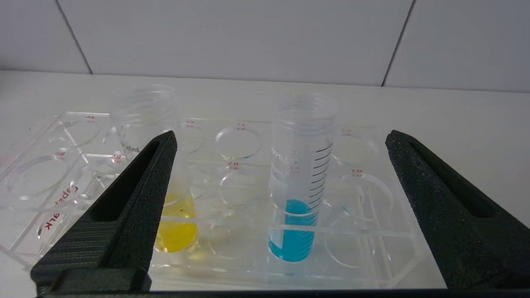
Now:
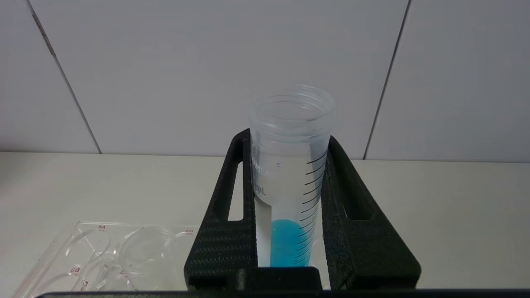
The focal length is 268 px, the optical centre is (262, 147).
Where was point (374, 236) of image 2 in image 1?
on the gripper
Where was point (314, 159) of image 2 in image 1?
moved
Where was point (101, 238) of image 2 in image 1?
[88, 129]
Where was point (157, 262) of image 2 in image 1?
hidden
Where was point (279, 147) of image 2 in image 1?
moved
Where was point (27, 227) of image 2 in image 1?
[7, 113]
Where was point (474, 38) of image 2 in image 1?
out of view
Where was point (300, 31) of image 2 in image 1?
out of view
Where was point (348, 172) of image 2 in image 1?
on the gripper
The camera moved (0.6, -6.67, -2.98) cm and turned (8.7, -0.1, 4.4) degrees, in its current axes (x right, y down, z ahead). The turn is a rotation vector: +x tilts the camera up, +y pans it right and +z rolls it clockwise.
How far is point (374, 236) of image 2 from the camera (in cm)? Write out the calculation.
Match in image 1: it moves with the camera, so can't triangulate
Estimated depth ≈ 7.2 cm
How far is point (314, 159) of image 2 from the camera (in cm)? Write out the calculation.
Match in image 1: it moved, so can't triangulate
Estimated depth ≈ 10.3 cm
